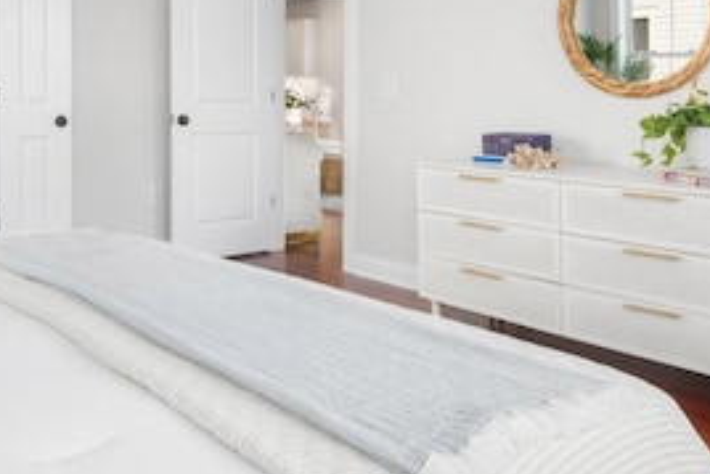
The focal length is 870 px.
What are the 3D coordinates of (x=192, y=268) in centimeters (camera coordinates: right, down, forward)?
(-39, 7, 206)

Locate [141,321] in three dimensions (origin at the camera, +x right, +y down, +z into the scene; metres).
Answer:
(-0.39, 0.15, 1.56)

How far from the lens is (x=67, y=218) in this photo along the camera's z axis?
4.93 m

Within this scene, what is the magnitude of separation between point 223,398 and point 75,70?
419cm

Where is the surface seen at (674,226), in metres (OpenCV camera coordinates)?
(1.11, -0.04, 3.11)

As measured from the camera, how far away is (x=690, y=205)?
3.06m

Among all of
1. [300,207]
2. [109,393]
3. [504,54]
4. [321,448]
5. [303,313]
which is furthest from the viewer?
[300,207]

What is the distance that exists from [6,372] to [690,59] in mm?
3061

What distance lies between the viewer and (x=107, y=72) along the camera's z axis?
512cm

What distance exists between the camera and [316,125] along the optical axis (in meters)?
10.2

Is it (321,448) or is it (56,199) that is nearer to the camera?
(321,448)

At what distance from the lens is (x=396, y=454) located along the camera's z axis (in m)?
1.06

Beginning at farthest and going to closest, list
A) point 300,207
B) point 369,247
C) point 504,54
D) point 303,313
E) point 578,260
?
1. point 300,207
2. point 369,247
3. point 504,54
4. point 578,260
5. point 303,313

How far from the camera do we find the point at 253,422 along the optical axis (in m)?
1.17

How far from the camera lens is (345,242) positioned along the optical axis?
17.2 feet

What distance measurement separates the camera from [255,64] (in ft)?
18.2

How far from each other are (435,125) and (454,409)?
139 inches

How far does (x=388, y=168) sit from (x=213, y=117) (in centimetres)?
120

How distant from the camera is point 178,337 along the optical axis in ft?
4.81

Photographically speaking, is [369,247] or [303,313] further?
[369,247]

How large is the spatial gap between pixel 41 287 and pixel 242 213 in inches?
143

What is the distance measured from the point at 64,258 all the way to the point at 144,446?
1.17 meters
